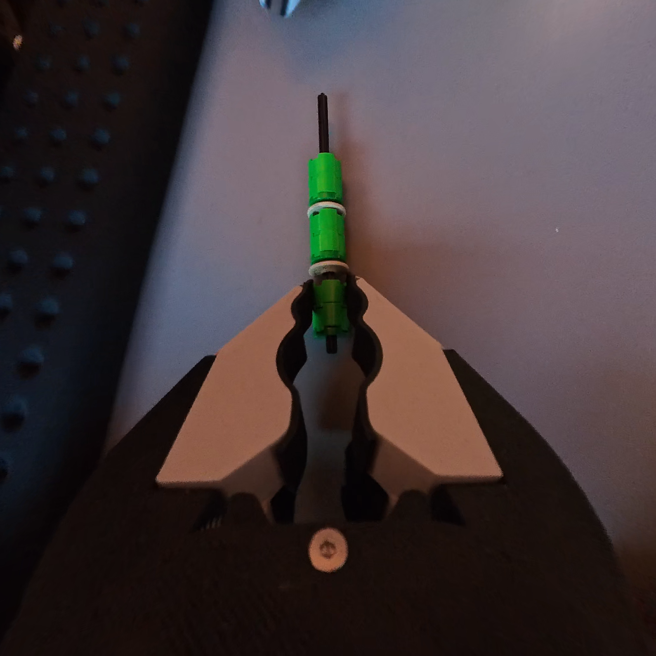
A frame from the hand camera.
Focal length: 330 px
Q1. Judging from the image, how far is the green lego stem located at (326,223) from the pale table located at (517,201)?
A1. About 8.9cm.

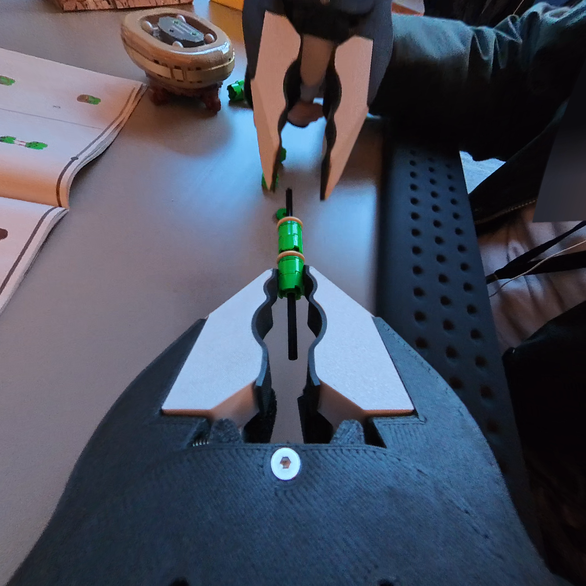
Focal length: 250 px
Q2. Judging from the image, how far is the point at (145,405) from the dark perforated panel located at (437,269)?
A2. About 22.4cm.

